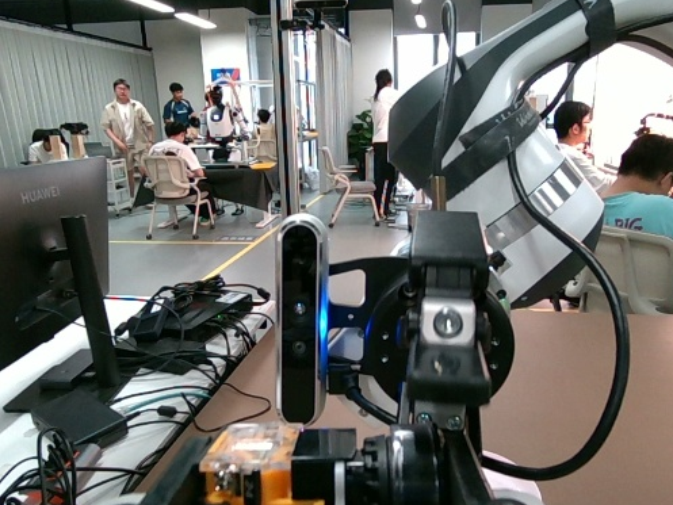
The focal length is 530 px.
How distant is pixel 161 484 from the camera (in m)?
0.129

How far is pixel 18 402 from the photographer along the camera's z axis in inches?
37.82

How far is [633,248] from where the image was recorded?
5.509 feet

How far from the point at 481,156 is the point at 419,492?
0.862ft

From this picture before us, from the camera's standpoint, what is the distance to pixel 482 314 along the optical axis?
18.3cm

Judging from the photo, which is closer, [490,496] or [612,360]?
[490,496]

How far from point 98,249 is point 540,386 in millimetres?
923

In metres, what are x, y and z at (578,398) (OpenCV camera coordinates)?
(0.446, 0.269, 0.938)

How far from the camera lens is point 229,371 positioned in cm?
108.5

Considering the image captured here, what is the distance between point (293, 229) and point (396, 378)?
0.299ft

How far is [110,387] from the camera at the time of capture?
996mm

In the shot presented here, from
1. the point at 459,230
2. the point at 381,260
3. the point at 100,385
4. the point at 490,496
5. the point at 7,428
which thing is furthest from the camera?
the point at 100,385

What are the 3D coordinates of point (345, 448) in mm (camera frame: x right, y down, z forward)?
(3, 53, 141)

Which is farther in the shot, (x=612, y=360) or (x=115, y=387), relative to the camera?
(x=612, y=360)

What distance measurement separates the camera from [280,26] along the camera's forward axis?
3.994ft

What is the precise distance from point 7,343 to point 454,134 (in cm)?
82.0

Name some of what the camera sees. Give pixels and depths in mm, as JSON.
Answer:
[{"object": "switch", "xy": [264, 504], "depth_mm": 133}]

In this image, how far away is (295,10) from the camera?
3.997 feet
